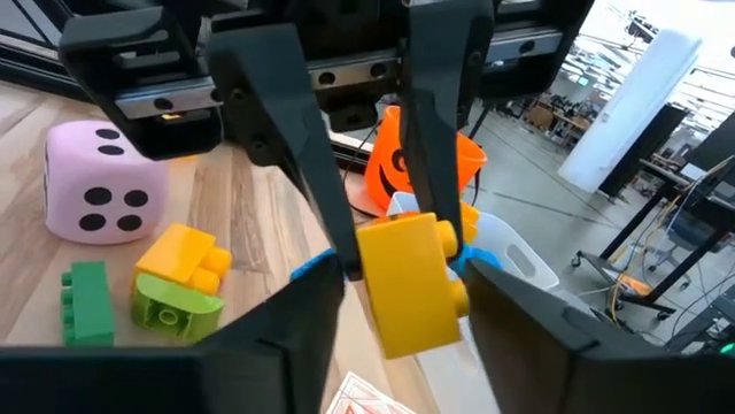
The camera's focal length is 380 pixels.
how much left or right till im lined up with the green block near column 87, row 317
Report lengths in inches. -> 7.1 in left
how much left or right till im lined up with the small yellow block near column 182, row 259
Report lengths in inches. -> 6.2 in left
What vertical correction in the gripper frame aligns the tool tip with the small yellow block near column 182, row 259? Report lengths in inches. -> 3.3 in down
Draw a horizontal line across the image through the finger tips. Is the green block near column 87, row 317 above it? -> no
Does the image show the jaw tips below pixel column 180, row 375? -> no
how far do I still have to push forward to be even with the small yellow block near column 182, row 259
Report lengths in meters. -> about 0.164 m
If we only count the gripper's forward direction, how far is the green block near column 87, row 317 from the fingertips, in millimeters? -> about 91 mm
